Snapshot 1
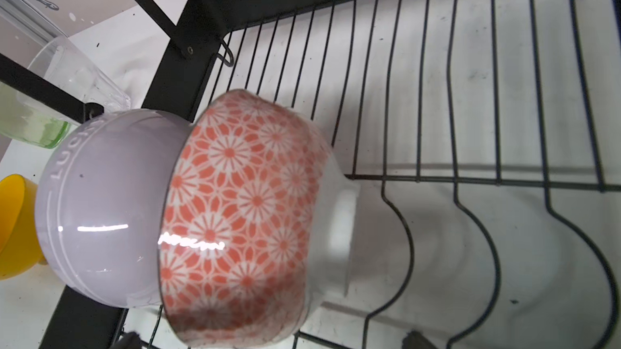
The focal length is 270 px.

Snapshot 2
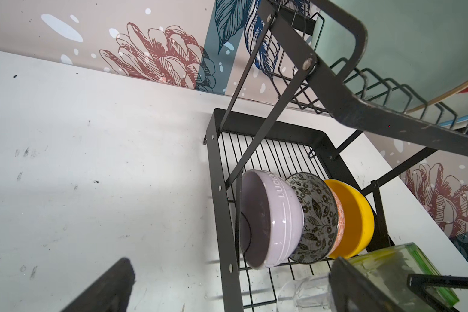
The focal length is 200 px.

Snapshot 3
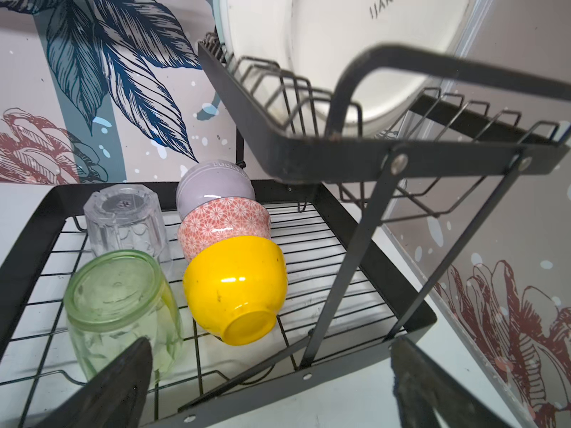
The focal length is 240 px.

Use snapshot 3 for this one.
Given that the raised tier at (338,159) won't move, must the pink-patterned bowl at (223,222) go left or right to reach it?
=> right
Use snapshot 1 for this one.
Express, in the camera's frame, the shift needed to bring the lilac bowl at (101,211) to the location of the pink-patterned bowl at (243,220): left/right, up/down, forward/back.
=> right by 6.8 cm / down by 0.0 cm / back by 3.4 cm
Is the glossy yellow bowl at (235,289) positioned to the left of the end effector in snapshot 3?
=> yes
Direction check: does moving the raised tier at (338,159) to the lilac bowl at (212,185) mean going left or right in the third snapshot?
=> left
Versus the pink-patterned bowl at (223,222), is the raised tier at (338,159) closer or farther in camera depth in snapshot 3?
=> closer
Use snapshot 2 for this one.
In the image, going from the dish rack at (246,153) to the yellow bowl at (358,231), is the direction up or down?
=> down
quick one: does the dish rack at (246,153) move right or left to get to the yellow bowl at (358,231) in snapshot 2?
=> right
